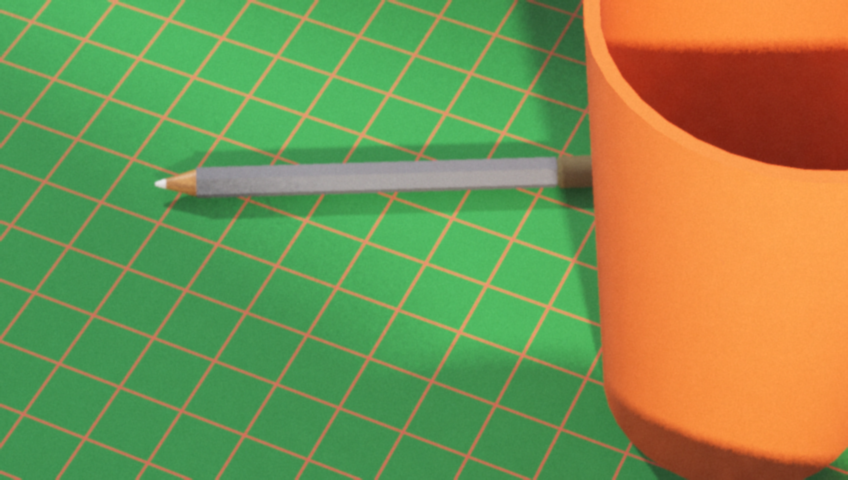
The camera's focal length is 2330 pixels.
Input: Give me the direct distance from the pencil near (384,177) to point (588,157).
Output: 2 in.
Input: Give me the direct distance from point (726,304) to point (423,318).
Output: 4 in.
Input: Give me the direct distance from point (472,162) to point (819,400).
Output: 5 in.
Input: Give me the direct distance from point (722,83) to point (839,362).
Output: 3 in.
